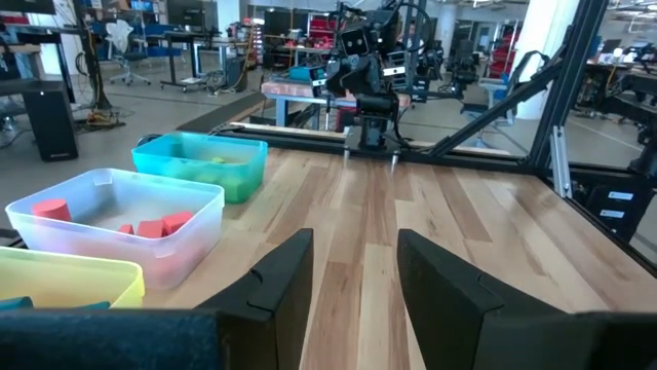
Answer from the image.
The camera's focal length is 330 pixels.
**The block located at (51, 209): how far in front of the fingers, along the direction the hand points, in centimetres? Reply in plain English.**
In the gripper's forward direction, the gap from the tips to the block located at (51, 209) measures 21.0 centimetres.

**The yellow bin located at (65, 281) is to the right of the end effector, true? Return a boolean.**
false

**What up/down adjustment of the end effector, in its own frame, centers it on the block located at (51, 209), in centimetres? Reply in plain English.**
In gripper coordinates, the vertical correction needed to align with the block located at (51, 209) is 7.9 centimetres down.

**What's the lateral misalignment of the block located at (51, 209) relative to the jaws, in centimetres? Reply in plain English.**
For the fingers to line up with the block located at (51, 209), the hand should shift 29.5 centimetres to the left.

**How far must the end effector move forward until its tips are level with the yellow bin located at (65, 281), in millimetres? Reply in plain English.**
The axial distance from the jaws to the yellow bin located at (65, 281) is 127 millimetres.

